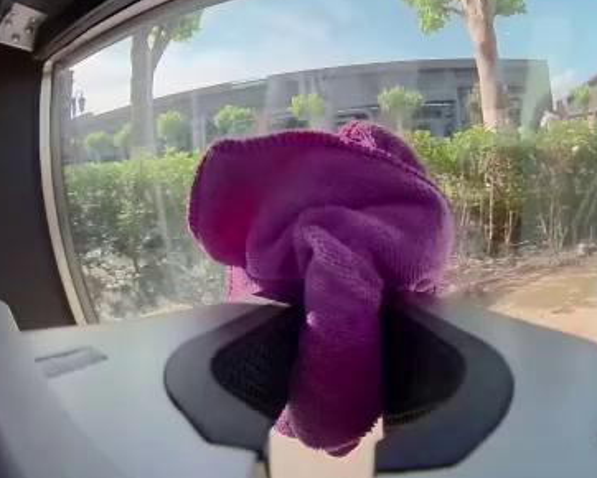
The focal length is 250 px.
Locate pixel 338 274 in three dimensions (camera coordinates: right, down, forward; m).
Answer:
(0.013, 0.012, 0.084)

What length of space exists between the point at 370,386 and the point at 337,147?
0.298 feet

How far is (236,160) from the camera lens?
9.4 cm

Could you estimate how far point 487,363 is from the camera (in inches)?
2.00

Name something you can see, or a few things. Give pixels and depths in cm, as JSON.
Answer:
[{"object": "cloth", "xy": [319, 221], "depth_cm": 9.1}]

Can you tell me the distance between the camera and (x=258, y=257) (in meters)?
0.10

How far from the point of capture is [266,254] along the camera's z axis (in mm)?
98

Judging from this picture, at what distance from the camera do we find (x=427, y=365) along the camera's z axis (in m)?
0.07

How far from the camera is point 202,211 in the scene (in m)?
0.10

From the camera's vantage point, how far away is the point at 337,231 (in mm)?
90

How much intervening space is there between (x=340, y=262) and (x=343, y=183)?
3.0cm

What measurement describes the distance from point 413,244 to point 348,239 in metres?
0.02

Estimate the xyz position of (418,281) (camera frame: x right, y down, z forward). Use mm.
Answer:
(45, 18, 90)

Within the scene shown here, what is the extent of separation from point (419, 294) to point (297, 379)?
5.7cm

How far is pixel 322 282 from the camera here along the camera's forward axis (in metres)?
0.09
